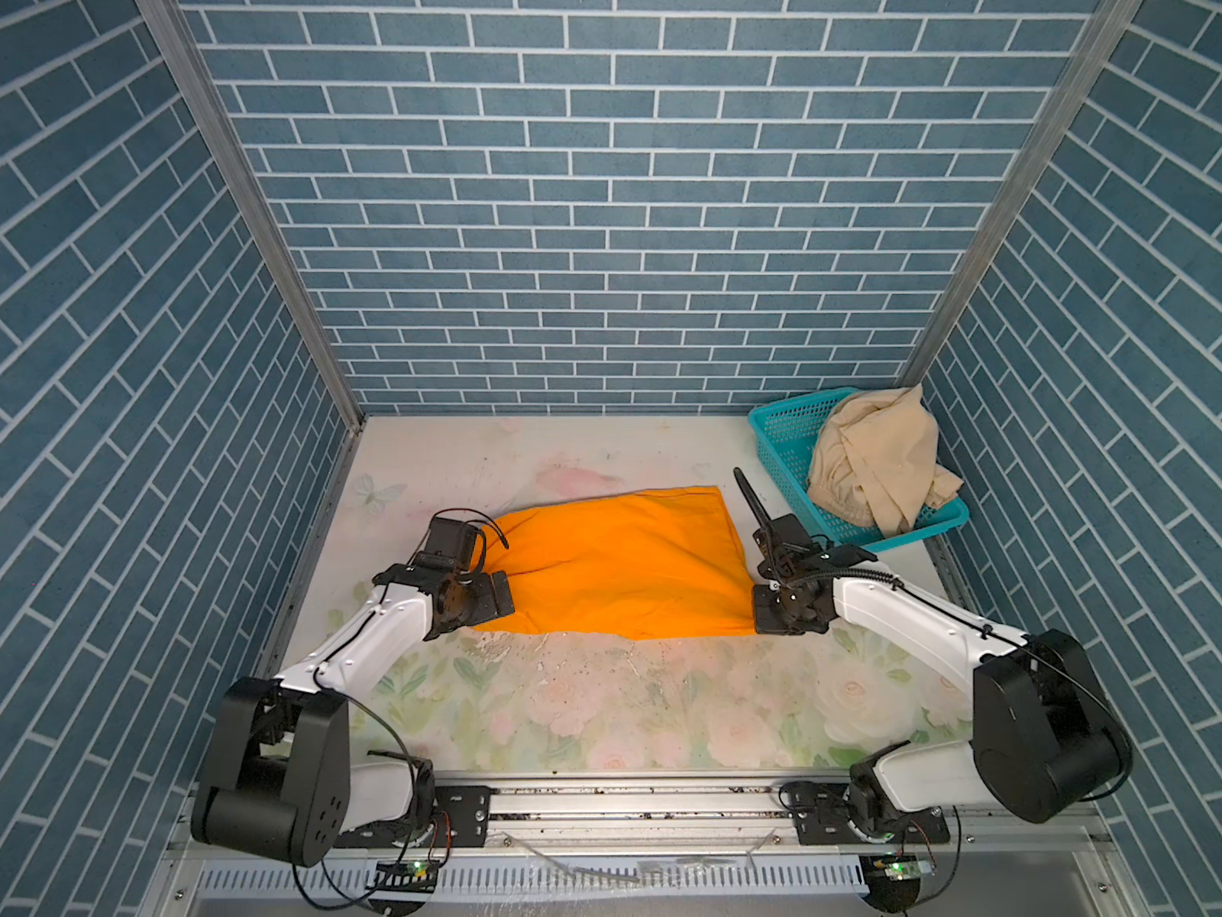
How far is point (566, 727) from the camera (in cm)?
83.4
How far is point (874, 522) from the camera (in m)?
1.01
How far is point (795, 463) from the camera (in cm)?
116.9
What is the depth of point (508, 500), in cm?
110.2
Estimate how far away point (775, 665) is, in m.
0.90
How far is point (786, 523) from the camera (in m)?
0.74
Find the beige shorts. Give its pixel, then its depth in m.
(875, 455), 1.023 m
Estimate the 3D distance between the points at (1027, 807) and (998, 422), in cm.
70.1
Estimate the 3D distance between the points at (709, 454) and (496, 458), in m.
0.45
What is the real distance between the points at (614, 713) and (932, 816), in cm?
44.3
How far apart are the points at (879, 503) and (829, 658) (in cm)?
28.6
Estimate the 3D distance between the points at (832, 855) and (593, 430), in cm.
83.7
